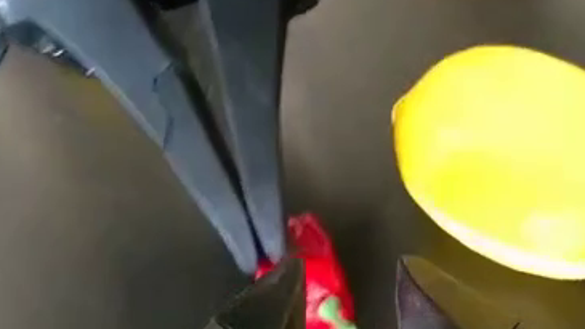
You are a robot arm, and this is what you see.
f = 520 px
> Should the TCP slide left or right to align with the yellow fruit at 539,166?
I'm going with right.
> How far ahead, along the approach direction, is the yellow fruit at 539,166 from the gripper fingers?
0.8cm forward.
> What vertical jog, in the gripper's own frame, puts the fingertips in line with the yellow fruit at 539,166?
Shift 2.3cm up.
